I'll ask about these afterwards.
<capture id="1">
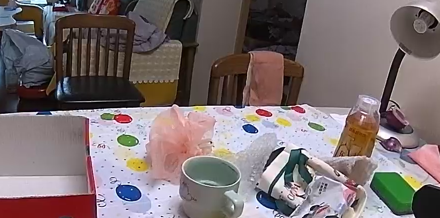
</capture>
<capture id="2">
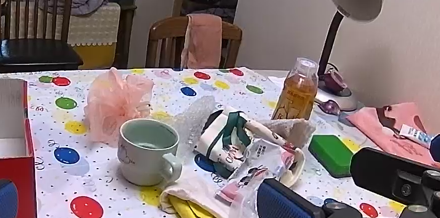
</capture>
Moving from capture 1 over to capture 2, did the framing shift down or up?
down
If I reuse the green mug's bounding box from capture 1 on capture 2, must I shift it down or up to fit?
up
